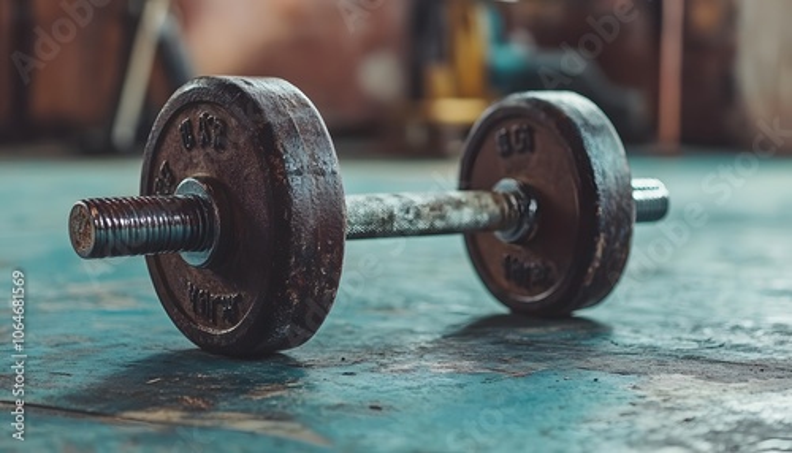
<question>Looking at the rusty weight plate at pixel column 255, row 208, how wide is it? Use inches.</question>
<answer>I'd put it at 6.0 in.</answer>
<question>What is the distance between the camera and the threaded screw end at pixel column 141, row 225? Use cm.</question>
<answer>Close to 92.0 cm.</answer>
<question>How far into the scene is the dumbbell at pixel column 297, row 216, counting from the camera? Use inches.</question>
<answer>It's about 35.8 in away.</answer>
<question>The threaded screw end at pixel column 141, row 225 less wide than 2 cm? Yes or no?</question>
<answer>No.</answer>
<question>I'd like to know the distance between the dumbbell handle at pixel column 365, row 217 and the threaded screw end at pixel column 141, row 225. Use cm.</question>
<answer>My estimate is 15.8 cm.</answer>
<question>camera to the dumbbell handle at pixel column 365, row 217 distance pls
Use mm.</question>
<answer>The depth is 1024 mm.</answer>
